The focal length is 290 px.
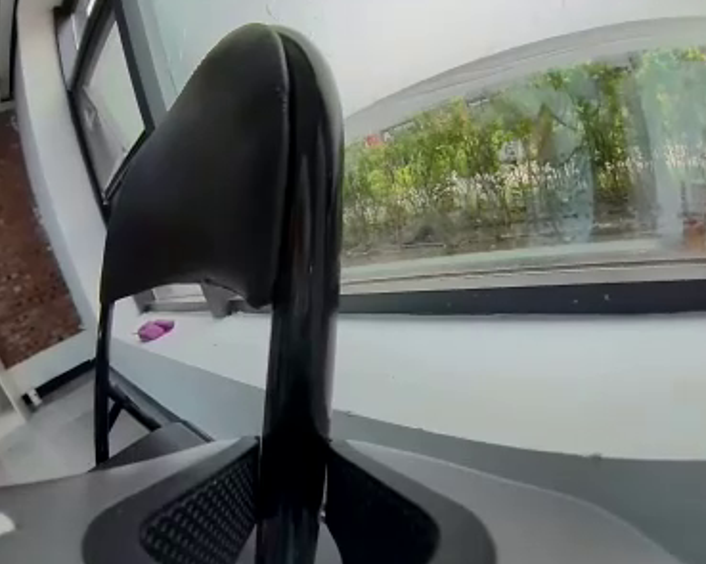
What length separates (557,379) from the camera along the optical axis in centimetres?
30.0

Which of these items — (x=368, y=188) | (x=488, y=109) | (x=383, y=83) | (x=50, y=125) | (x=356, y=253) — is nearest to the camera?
(x=488, y=109)

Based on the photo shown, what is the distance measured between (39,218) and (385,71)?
9.008 ft

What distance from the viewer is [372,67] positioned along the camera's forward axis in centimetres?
49.8

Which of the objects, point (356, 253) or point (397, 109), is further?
point (356, 253)

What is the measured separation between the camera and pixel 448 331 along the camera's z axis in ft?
1.555

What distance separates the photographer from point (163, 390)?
2.660ft

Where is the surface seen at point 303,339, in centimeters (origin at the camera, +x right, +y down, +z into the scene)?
(-1.6, 1.9, 9.2)

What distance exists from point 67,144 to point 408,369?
6.369 feet

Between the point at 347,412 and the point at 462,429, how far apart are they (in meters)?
0.140

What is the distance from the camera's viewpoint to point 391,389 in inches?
14.54

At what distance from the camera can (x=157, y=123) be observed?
723mm

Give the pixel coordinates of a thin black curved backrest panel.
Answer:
(247, 167)

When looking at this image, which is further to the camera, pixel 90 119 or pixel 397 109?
pixel 90 119

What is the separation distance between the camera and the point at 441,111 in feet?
1.586

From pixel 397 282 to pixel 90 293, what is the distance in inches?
61.39

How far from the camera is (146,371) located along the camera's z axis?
2.860 ft

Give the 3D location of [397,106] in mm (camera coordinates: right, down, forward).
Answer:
(90, -326, 509)
